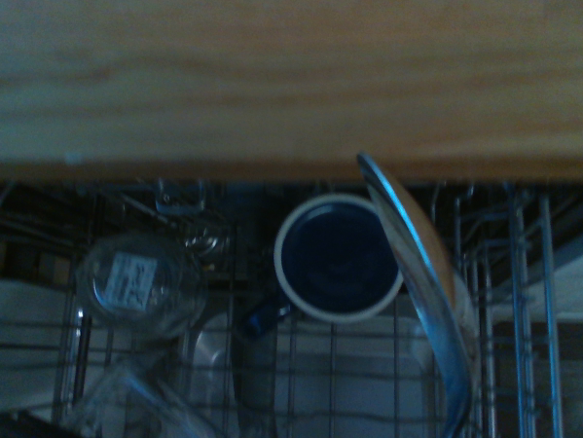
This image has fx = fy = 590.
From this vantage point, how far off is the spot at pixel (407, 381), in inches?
Estimated at 17.1 in.

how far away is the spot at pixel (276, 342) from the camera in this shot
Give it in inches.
Its depth is about 17.4 in.

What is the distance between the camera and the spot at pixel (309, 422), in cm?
43.9 cm or so.

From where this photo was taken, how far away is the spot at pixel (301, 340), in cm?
Somewhere near 45.3 cm.

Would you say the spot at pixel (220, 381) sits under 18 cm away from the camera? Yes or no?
No.

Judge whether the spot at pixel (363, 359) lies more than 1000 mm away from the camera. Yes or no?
No.

